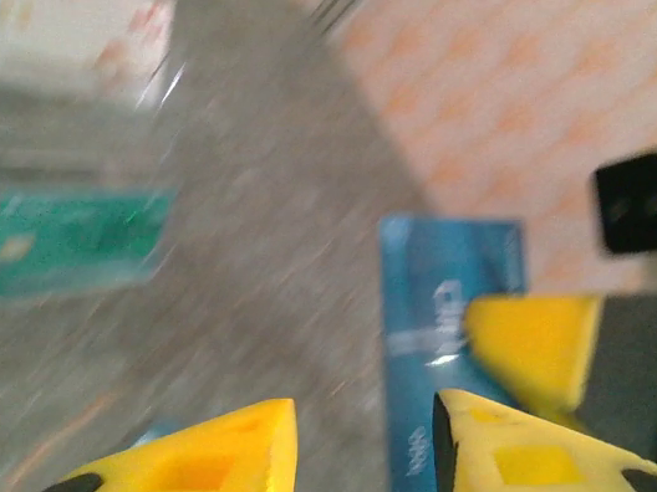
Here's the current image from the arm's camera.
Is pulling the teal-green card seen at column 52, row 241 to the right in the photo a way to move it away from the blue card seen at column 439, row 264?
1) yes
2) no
2
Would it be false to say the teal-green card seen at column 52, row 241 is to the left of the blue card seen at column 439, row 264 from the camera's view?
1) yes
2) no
2
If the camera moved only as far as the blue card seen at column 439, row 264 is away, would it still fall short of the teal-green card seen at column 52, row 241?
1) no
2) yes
2
